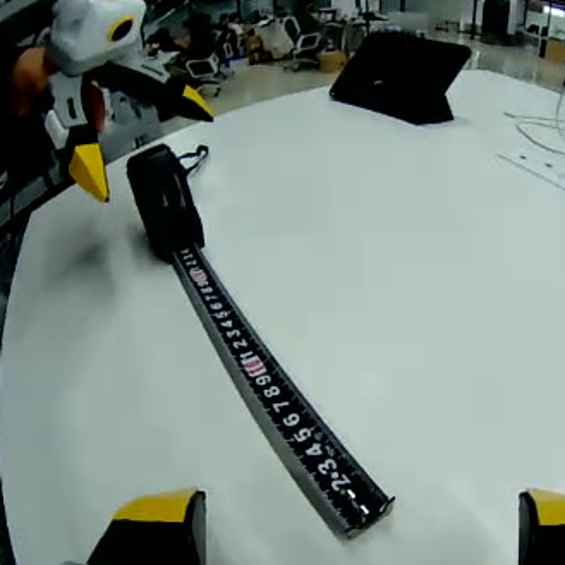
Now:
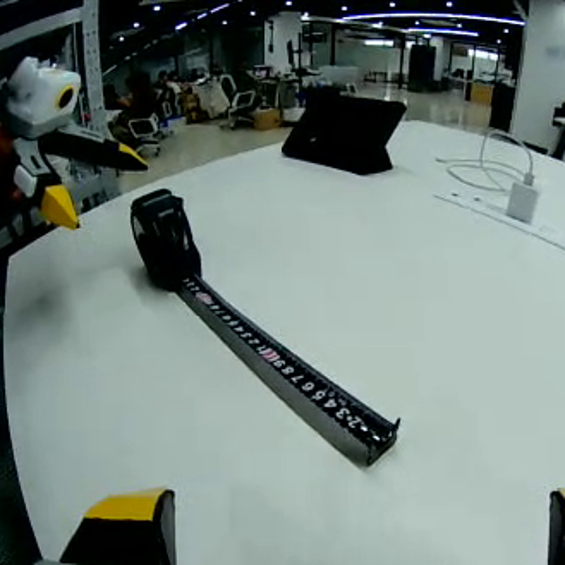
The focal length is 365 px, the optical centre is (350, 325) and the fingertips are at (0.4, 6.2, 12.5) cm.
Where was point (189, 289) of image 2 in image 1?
[185, 263]
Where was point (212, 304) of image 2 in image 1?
[204, 286]
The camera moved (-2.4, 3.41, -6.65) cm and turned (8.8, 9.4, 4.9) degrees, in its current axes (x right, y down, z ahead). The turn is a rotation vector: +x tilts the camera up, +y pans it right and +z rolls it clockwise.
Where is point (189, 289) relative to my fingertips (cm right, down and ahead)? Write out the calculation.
Same point in image 1: (185, 263)
Lens distortion: noticeable, but triangulation still works here
Without the rotation = (185, 263) rotated by (-8.8, -9.4, -4.9) degrees = (106, 335)
Shift in x = 106 - 189 = -83 px
Pixels from centre = 106 - 350 = -244 px
Depth = (focal length × move right - pixels from centre × move ahead) / shift = (365 × (-2.4) - (-244) × (-6.65)) / (-83) = (-876 - 1622.6) / (-83) = -2498.6 / (-83) = 30.1 cm
Right of the camera ≈ -14.3 cm
Down from the camera ≈ -3.2 cm
Offset = (right, down, depth) - fingertips = (-14.3, -3.2, 30.1) - (0.4, 6.2, 12.5) = (-14.7, -9.4, 17.6) cm
Is that point where the fingertips would close? no
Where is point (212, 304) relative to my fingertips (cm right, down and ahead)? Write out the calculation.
Same point in image 1: (204, 286)
Lens distortion: small
Without the rotation = (204, 286) rotated by (-8.8, -9.4, -4.9) degrees = (129, 358)
Shift in x = 129 - 212 = -83 px
Pixels from centre = 129 - 350 = -221 px
Depth = (focal length × move right - pixels from centre × move ahead) / shift = (365 × (-2.4) - (-221) × (-6.65)) / (-83) = (-876 - 1469.65) / (-83) = -2345.65 / (-83) = 28.3 cm
Right of the camera ≈ -11.3 cm
Down from the camera ≈ -1.7 cm
Offset = (right, down, depth) - fingertips = (-11.3, -1.7, 28.3) - (0.4, 6.2, 12.5) = (-11.7, -7.9, 15.8) cm
Is that point where the fingertips would close? no
